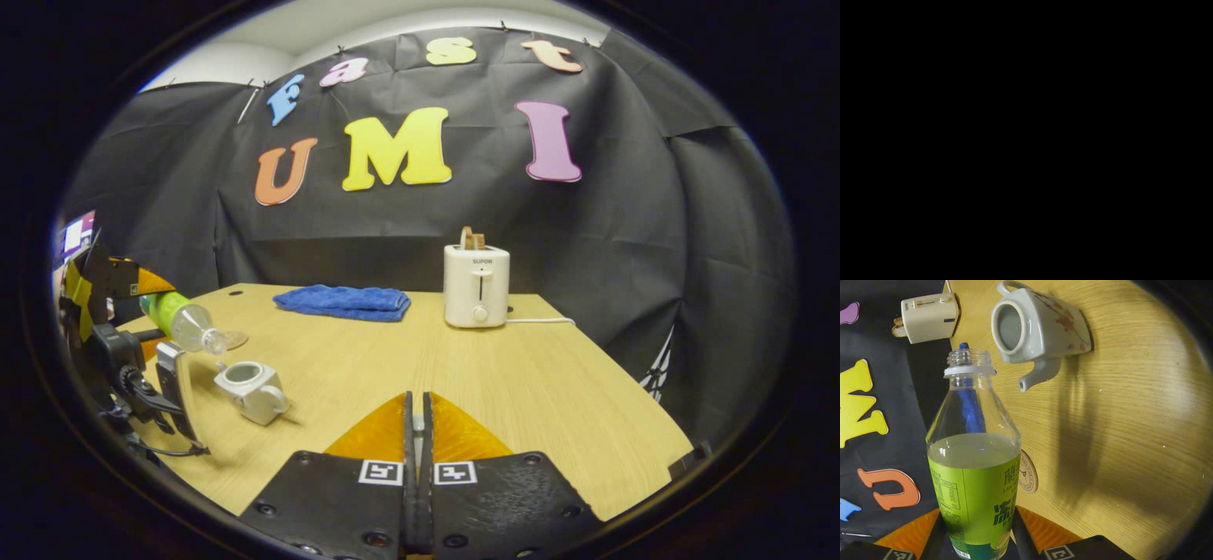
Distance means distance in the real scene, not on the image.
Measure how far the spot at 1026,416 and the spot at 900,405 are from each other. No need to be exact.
465 mm.
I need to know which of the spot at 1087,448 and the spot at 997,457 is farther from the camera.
The spot at 1087,448.
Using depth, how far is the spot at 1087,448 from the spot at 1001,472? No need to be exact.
117 mm.
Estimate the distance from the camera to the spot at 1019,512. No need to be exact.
116 mm.
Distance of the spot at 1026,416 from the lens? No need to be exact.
257 mm.
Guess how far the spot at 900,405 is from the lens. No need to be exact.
452 mm.
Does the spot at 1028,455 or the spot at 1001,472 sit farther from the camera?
The spot at 1028,455.
